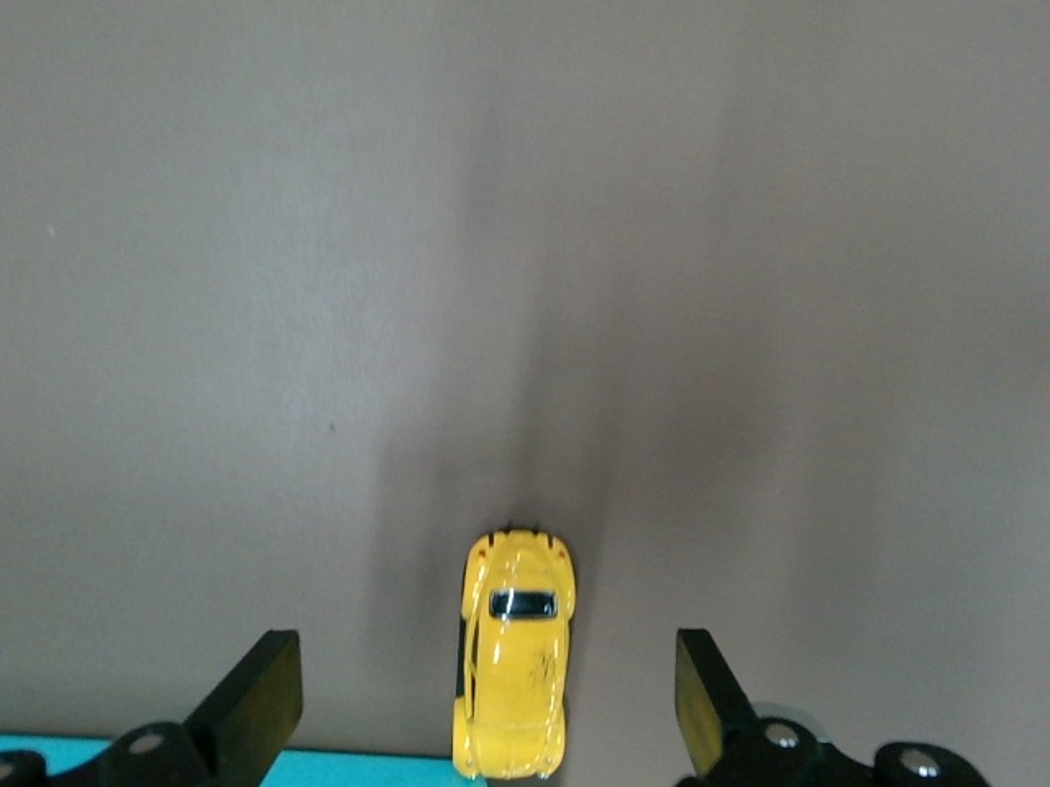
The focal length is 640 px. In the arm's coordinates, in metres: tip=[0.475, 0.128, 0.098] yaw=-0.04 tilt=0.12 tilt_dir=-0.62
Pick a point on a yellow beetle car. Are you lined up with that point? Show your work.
Yellow beetle car: at (519, 581)
Spot straight below the gripper: (480, 507)
Offset right in the picture ≈ 0.014 m
Offset up in the picture ≈ -0.023 m
Picture right, in the arm's axes = (cos(yaw), sin(yaw)) = (cos(-0.04), sin(-0.04)) = (0.999, -0.040)
Picture up, in the arm's axes = (-sin(yaw), cos(yaw)) = (0.040, 0.999)
Move = offset right * picture right + offset up * picture up = 0.014 * (0.999, -0.040) + (-0.023) * (0.040, 0.999) = (0.013, -0.024) m
Goal = tip + move = (0.475, 0.128) + (0.013, -0.024) = (0.488, 0.104) m
Distance to move = sqrt(0.013^2 + (-0.024)^2) = 0.027 m
Lined up (within 0.02 m)? 0.027 >= 0.02, so no
